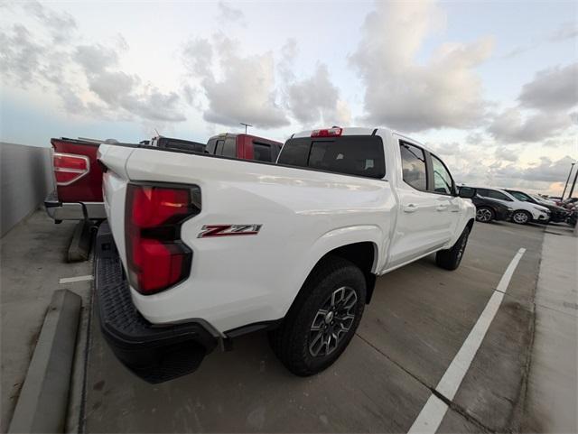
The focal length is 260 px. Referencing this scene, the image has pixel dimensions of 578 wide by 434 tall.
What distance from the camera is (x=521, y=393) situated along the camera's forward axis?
2.05 meters

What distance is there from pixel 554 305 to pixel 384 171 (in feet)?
12.1

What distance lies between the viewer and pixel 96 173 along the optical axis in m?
3.38

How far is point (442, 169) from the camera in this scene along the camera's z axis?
3727 millimetres

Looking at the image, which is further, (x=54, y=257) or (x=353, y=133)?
(x=54, y=257)

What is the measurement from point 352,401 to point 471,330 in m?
1.91

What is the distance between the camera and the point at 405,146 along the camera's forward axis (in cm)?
277

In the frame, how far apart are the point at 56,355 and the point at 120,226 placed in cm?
145

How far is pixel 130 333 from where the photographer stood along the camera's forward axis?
1162mm

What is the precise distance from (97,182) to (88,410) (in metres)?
2.75

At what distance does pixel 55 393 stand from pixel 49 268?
2.26 metres

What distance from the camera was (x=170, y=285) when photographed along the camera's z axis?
3.77 ft

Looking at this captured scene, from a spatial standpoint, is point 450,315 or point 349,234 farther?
point 450,315

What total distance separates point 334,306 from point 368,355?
74cm

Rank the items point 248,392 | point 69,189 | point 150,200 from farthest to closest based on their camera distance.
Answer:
point 69,189 → point 248,392 → point 150,200

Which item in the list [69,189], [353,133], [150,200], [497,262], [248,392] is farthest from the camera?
[497,262]

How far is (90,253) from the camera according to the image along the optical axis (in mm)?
3816

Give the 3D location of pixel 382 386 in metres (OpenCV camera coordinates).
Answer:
(0.73, 1.32, 1.99)

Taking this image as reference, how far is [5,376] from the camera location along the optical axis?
172cm

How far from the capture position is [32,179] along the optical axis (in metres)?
5.55

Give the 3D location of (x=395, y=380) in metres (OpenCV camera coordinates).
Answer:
(0.86, 1.32, 2.07)

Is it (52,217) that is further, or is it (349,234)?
(52,217)

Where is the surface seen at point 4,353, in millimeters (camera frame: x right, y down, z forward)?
(-2096, 1006, 1889)
